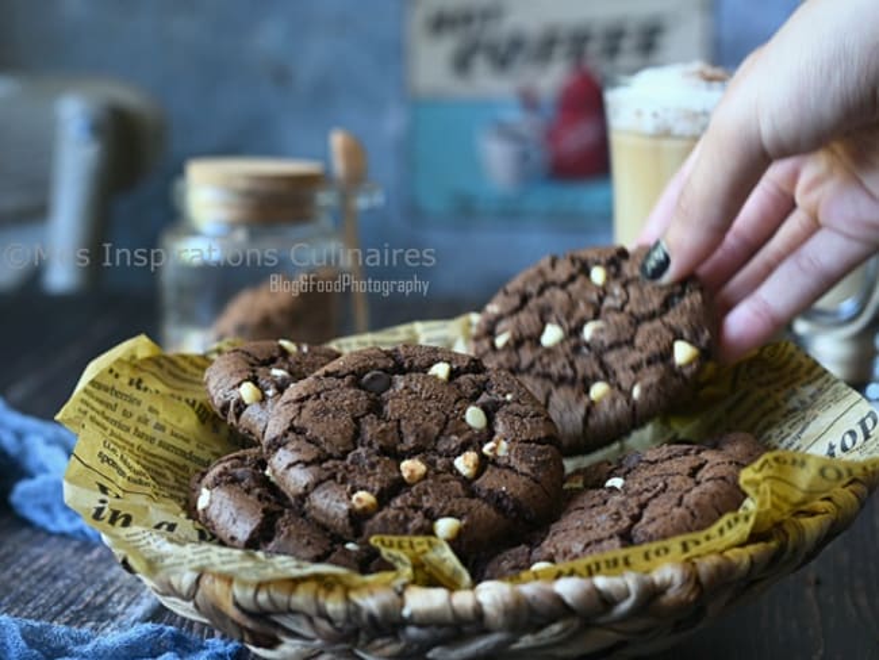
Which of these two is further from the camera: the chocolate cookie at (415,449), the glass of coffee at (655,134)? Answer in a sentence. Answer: Out of the chocolate cookie at (415,449) and the glass of coffee at (655,134), the one further from the camera is the glass of coffee.
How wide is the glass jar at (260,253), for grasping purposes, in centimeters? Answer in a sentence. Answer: Edge to edge, the glass jar at (260,253) spans 9.4 cm.
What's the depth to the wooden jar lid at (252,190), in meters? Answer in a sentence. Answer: Relative to the camera, the wooden jar lid at (252,190) sits at a depth of 0.792 m.
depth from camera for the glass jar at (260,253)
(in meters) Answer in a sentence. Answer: Relative to the camera, the glass jar at (260,253) sits at a depth of 0.838 m.
